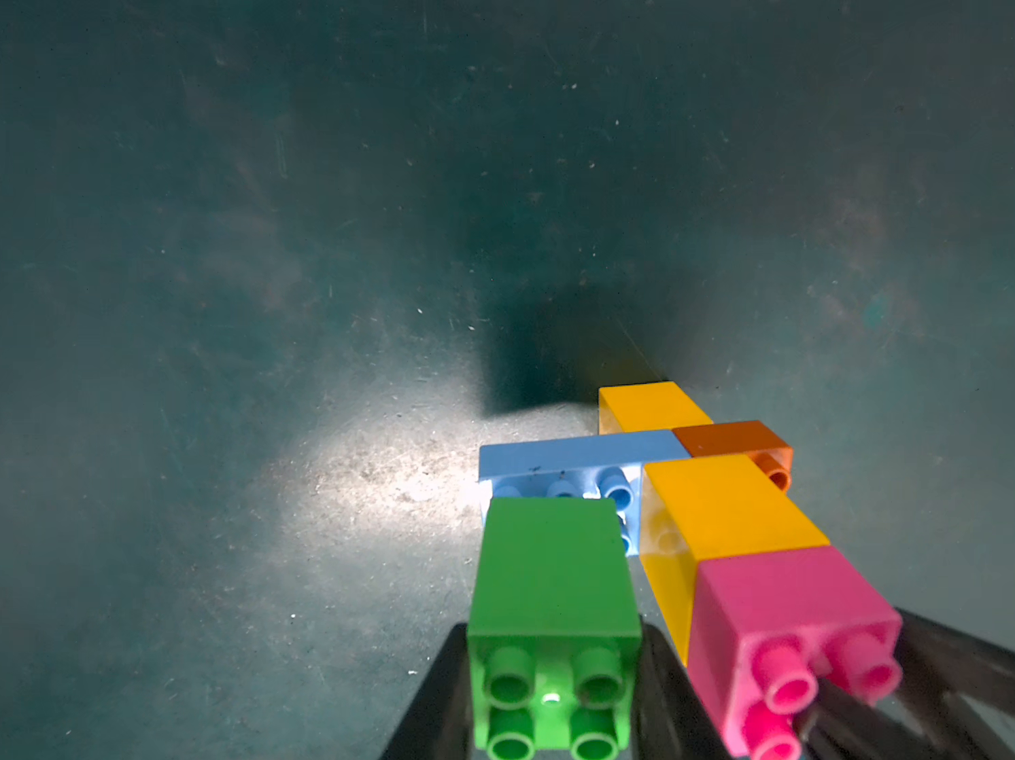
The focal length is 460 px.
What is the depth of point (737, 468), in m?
0.12
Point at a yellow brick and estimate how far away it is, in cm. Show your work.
Location: (717, 511)
Opposite edges: (648, 579), (767, 479)
Apparent size = √((767 - 648)² + (579 - 479)²) = 155 px
Physical size ≈ 4.1 cm
Depth = focal length · physical size / apparent size = 460 · 4.1 / 155 = 12.2 cm
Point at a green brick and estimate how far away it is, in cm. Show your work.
Location: (554, 632)
Opposite edges: (467, 631), (640, 631)
Apparent size = 640 - 467 = 173 px
Physical size ≈ 3.1 cm
Depth = focal length · physical size / apparent size = 460 · 3.1 / 173 = 8.2 cm
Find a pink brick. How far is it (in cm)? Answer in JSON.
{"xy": [795, 621], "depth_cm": 8.8}
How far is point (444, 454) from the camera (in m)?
0.18
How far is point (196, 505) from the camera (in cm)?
17.0
